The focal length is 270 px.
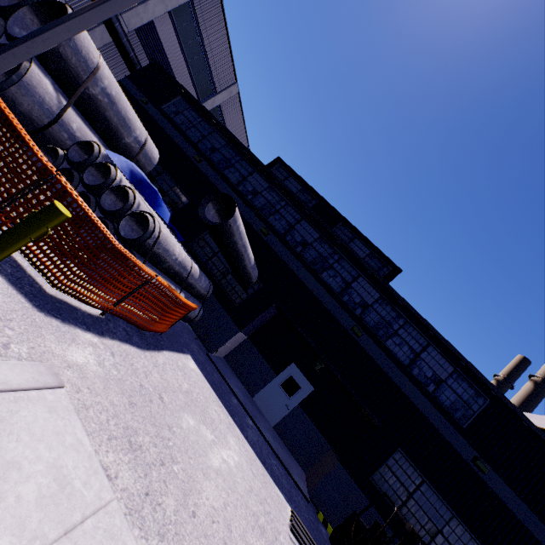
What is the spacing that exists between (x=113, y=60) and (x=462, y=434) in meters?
28.9

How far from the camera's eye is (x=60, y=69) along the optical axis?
8.30 meters

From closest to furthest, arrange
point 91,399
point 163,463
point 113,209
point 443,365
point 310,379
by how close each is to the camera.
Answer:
point 91,399 < point 163,463 < point 113,209 < point 443,365 < point 310,379

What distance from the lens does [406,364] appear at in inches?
429

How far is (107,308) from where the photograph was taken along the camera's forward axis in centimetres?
527

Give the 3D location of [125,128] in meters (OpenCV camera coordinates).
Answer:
(-5.79, -5.69, 10.75)

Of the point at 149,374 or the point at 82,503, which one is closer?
the point at 82,503

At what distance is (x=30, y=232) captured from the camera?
284cm

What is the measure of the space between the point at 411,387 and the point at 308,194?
477 inches

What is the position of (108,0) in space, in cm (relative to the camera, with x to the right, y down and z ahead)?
(-249, -413, 413)

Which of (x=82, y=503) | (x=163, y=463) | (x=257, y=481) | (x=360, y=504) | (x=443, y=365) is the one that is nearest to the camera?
(x=82, y=503)

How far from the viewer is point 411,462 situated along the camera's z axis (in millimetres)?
9688

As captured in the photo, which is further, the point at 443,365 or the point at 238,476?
the point at 443,365

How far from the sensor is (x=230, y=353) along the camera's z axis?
43.5 ft

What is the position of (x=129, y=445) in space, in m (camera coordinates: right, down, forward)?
(-1.84, 2.23, 3.50)

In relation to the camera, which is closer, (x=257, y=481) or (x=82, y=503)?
(x=82, y=503)

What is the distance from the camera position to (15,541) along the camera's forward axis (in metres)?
1.76

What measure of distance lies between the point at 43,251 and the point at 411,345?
39.4 feet

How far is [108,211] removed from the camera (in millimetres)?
7168

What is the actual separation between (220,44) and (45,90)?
20.6 meters

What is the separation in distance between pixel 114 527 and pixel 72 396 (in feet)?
4.94

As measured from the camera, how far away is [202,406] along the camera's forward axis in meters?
6.66

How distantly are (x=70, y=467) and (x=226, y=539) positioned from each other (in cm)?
285
